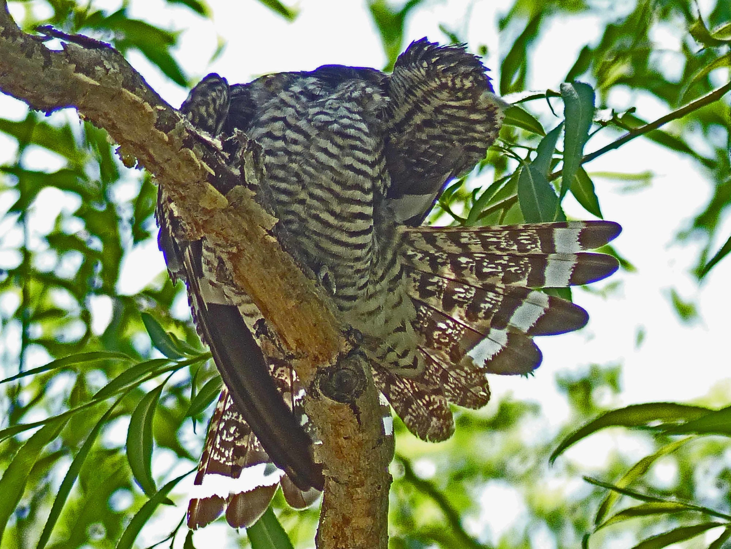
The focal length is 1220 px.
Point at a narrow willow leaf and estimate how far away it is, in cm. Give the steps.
Position in the image: (633, 419)
Opposite edges: (551, 454), (710, 409)
Apparent size = sqrt((710 - 551)^2 + (454 - 409)^2) = 165 px
True size ≈ 7.5 cm
Distance from the camera = focal length * true size / apparent size = 1220 * 7.5 / 165 = 55.5 cm
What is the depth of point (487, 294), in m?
0.64
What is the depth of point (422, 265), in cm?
65.2
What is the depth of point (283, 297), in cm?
54.3
